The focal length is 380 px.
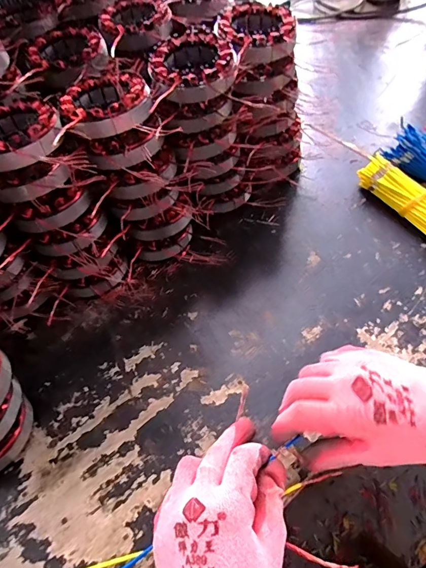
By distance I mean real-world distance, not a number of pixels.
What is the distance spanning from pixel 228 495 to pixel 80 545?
0.15 metres

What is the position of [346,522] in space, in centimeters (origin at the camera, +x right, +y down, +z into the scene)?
(26.5, 47.5, 76.2)

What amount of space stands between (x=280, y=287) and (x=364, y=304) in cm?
9.3

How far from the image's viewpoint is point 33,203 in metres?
0.36

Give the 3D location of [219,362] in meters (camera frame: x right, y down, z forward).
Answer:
(0.006, 0.080, 0.389)

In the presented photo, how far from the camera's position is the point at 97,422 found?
1.188 feet

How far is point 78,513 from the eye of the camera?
0.32 metres

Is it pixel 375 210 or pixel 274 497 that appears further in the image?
pixel 375 210

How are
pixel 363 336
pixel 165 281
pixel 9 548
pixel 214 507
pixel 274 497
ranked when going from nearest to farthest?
pixel 214 507 < pixel 274 497 < pixel 9 548 < pixel 363 336 < pixel 165 281

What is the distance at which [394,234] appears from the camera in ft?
1.53

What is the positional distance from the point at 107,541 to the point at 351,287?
13.22 inches

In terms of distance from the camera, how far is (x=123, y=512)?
313mm

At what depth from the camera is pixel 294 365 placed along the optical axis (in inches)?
14.84

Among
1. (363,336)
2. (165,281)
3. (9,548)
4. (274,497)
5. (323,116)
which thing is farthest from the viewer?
(323,116)

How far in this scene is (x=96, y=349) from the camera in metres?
0.41

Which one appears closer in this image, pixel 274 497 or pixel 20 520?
pixel 274 497

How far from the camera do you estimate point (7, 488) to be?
1.091 ft

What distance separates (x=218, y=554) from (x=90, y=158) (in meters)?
0.34

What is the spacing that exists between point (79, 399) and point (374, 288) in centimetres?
33.2

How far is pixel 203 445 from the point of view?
339mm

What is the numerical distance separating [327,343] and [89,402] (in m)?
0.24

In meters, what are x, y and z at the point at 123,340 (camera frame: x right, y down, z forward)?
(-0.097, 0.061, 0.416)

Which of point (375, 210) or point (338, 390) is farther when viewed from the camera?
point (375, 210)
